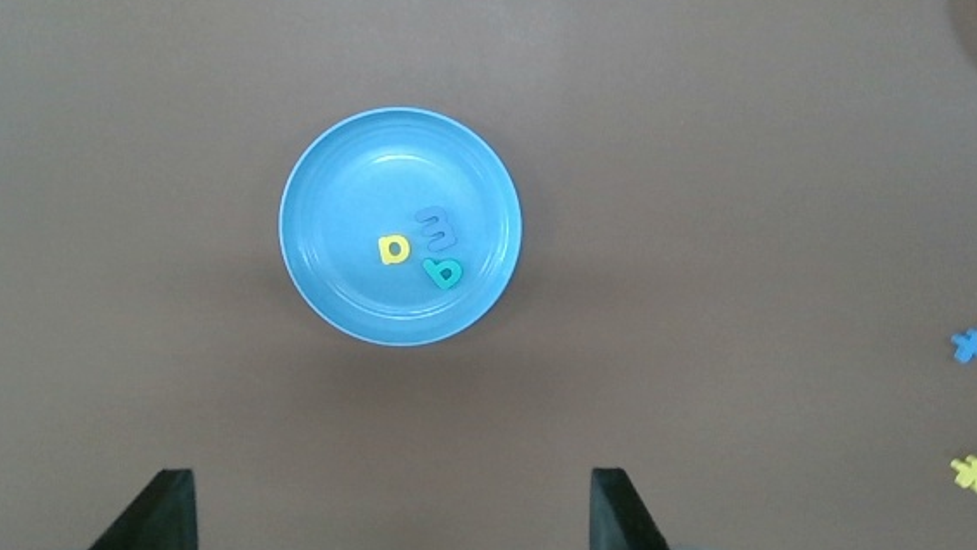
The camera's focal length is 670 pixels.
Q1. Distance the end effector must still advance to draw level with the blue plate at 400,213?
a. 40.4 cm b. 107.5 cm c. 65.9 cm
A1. a

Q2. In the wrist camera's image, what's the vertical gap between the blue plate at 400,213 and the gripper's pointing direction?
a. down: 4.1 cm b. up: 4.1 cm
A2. b

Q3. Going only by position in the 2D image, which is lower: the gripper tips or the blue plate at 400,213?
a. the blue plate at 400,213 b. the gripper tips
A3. b

